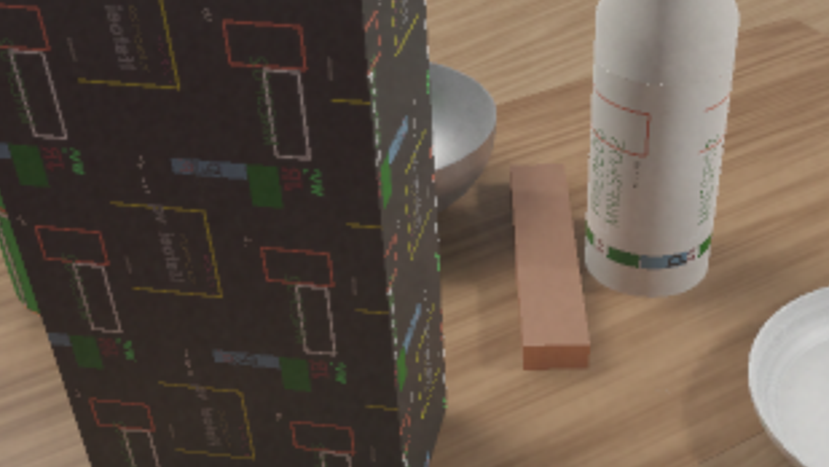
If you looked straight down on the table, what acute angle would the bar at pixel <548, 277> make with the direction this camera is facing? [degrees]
4
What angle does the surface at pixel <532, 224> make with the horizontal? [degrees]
0
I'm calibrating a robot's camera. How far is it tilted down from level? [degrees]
35
